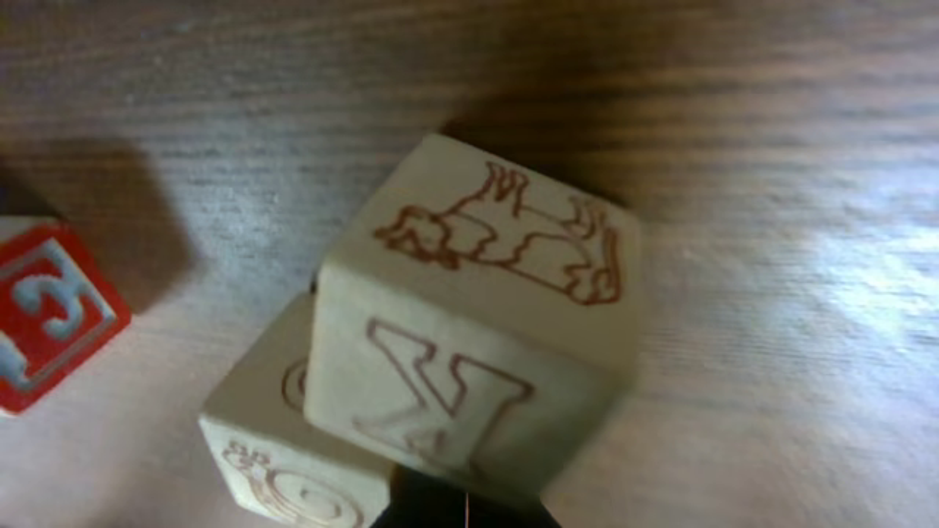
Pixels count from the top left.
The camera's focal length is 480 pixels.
Query: which direction does the red-lettered end block at x=63, y=308 have to move sideways to be centered in the pic?
Result: Right
Query: In this gripper camera view, is the picture block at x=477, y=316 too wide to fit between fingers that open to 1.7 inches?
Result: No
Query: In the camera view, which way is the picture block at x=477, y=316 from the red-lettered end block at x=63, y=308: left or right?
Result: Right
Query: Measured from the camera, is the picture block at x=477, y=316 farther or closer than the red-lettered end block at x=63, y=308?
Result: Closer
